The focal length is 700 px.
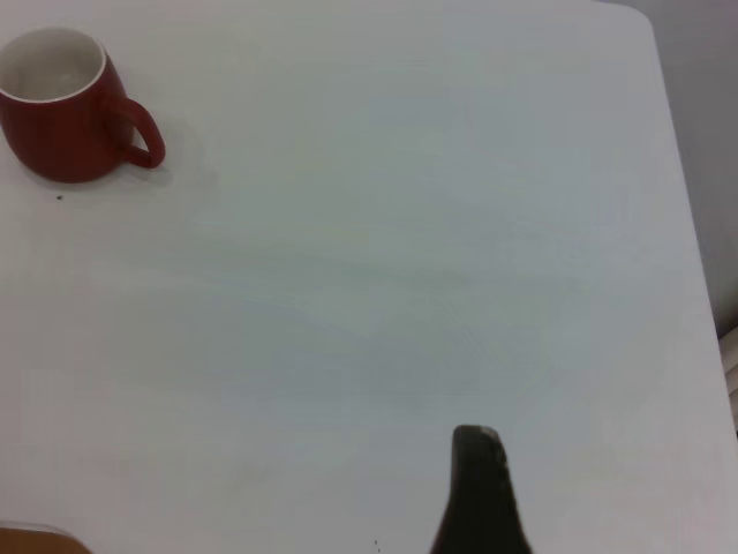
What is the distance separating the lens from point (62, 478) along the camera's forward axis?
434 mm

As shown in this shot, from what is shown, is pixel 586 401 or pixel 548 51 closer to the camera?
pixel 586 401

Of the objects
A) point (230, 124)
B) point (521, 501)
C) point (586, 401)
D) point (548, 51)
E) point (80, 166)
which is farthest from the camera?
point (548, 51)

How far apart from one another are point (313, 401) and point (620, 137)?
0.36m

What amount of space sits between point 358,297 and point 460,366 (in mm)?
89

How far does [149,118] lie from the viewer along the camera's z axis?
0.51 metres

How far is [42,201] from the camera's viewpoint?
0.53m

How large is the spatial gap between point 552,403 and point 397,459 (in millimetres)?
116

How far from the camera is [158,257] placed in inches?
20.36

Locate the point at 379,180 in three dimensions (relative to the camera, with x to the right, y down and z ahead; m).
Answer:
(0.014, -0.083, 0.569)

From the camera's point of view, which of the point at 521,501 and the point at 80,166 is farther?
the point at 80,166

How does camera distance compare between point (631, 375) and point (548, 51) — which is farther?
point (548, 51)

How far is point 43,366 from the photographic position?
46.9 centimetres

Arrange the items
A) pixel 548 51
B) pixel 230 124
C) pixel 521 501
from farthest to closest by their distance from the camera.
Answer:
1. pixel 548 51
2. pixel 230 124
3. pixel 521 501

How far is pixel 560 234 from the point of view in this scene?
556 millimetres

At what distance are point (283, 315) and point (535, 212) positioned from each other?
220 millimetres

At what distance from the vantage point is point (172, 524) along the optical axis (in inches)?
16.79

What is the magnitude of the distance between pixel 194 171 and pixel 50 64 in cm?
12.5

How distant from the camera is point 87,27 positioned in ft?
2.06

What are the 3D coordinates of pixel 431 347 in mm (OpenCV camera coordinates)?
(49, 46, 498)

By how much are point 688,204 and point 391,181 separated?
246mm

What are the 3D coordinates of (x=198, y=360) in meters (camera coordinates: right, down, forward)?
(-0.112, 0.053, 0.480)

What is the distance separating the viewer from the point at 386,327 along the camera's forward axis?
0.50 metres
